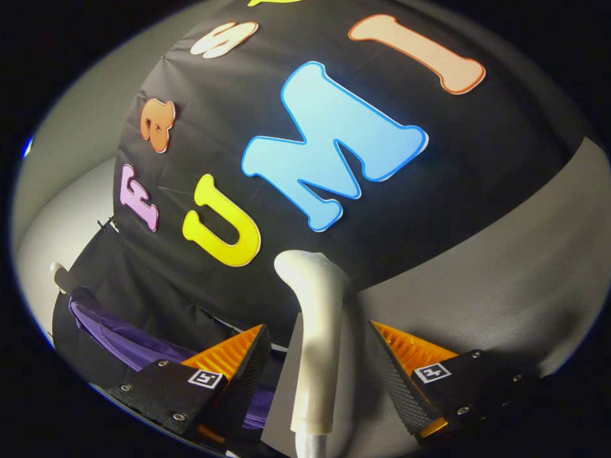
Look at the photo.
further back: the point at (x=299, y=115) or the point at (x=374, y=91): the point at (x=299, y=115)
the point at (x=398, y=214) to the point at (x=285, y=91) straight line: 39 cm
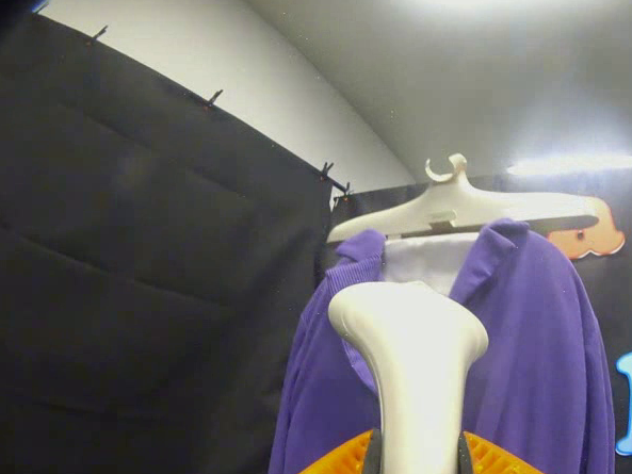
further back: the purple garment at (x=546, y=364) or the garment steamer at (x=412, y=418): the purple garment
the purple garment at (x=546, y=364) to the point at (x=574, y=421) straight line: 7 cm
